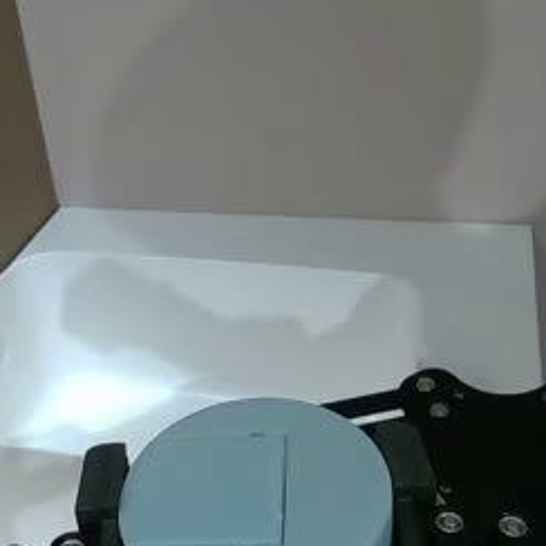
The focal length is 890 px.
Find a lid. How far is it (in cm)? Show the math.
Position in the image: (258, 511)
Endpoints: (122, 538), (390, 522)
Span in the image = √((390 - 122)² + (538 - 522)²) = 268 px
Actual span ≈ 5.1 cm
Depth = focal length × actual span / span in the image = 890 × 5.1 / 268 = 16.9 cm
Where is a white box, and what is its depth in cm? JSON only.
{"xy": [171, 377], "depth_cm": 67.6}
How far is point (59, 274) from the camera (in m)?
0.66
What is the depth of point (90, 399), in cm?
67.6
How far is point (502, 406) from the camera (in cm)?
25.1
